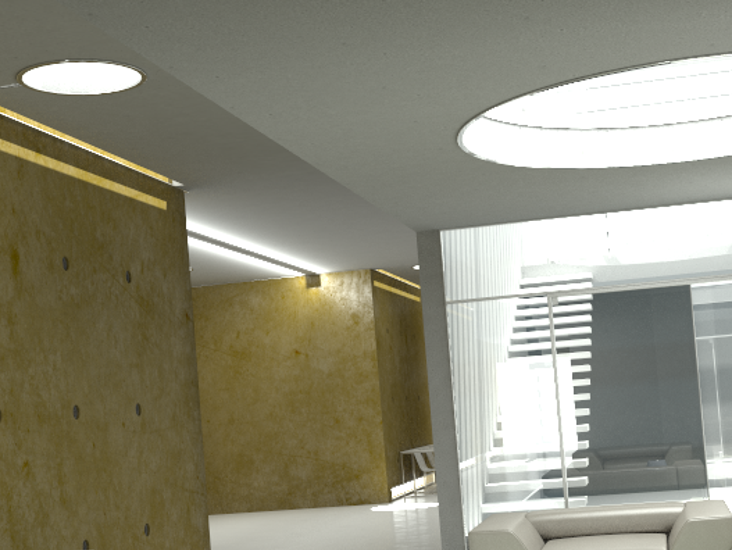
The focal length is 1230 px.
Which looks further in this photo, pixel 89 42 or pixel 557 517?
pixel 557 517

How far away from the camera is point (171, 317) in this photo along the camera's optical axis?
397 inches

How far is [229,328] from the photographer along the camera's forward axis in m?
17.8

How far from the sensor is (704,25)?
4.87 metres

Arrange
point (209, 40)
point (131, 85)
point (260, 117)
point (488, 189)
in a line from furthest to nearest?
1. point (488, 189)
2. point (131, 85)
3. point (260, 117)
4. point (209, 40)

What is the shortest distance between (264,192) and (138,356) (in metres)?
2.28

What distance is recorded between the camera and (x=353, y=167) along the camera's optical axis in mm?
7149

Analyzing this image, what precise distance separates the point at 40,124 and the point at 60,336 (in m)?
1.40

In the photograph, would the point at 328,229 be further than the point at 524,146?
Yes

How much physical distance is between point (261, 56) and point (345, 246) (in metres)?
10.1

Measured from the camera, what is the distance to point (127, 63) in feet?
22.7

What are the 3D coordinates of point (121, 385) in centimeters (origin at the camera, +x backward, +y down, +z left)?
(-902, 81, 178)

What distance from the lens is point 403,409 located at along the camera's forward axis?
1861 centimetres

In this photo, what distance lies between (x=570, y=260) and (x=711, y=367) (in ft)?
4.49

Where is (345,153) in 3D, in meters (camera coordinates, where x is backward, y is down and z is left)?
(-6.76, -0.65, 0.11)

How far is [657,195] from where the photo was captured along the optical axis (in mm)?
8974

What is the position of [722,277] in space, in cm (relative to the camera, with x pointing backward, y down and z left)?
(-928, 1, -271)

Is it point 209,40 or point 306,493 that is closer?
point 209,40

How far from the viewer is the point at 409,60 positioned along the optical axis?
16.6 feet

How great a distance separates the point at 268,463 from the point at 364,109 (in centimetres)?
1223

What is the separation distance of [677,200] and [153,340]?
417 cm

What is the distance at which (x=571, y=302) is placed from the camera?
9.55m

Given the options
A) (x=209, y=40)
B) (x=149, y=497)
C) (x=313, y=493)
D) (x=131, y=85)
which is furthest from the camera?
(x=313, y=493)
